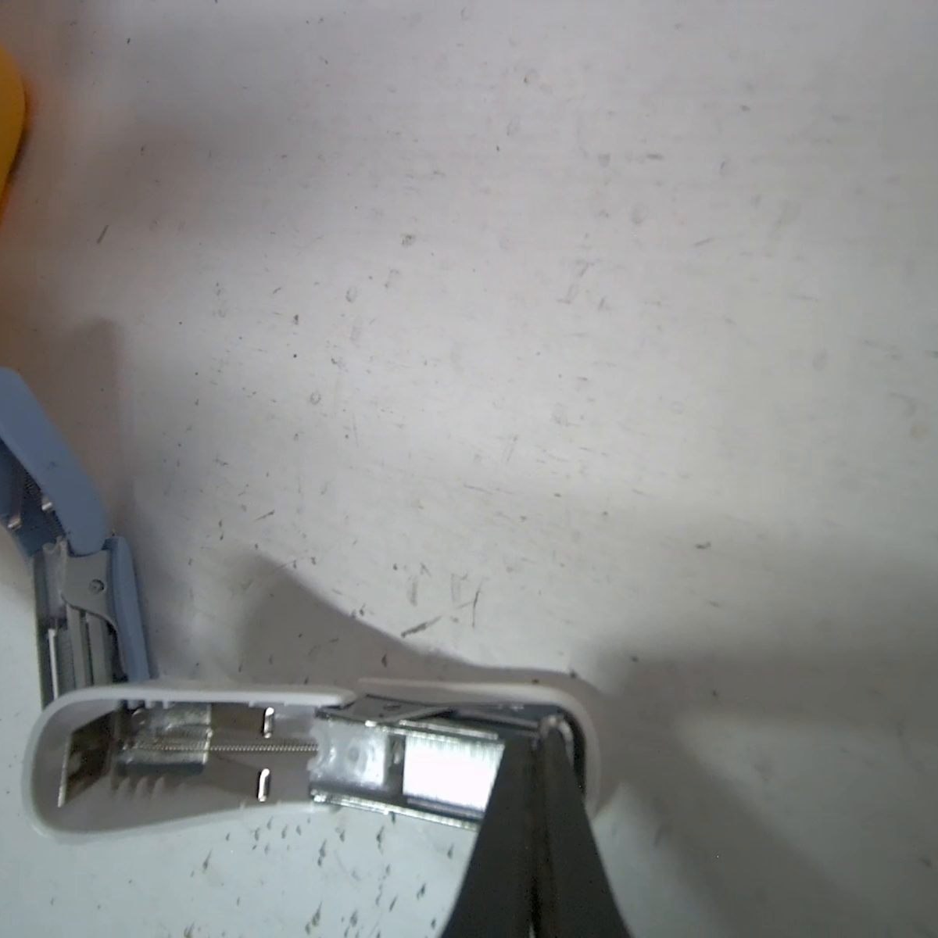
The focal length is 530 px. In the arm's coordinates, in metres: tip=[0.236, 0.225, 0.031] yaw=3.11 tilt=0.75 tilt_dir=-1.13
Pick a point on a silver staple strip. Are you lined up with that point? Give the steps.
Silver staple strip: at (440, 767)
Where the gripper would land if lowered vertically: (556, 736)
Error right in the picture ≈ -0.023 m
Error up in the picture ≈ -0.006 m
Picture right, in the arm's axes = (cos(yaw), sin(yaw)) = (cos(3.11), sin(3.11)) = (-1.000, 0.032)
Picture up, in the arm's axes = (-sin(yaw), cos(yaw)) = (-0.032, -1.000)
Move = error right × picture right + error up × picture up = -0.023 × (-1.000, 0.032) + (-0.006) × (-0.032, -1.000) = (0.023, 0.005) m
Target = tip + move = (0.236, 0.225) + (0.023, 0.005) = (0.259, 0.230) m
Distance to move = √(0.023² + 0.005²) = 0.024 m
Lined up (within 0.02 m)? 0.024 ≥ 0.02, so no
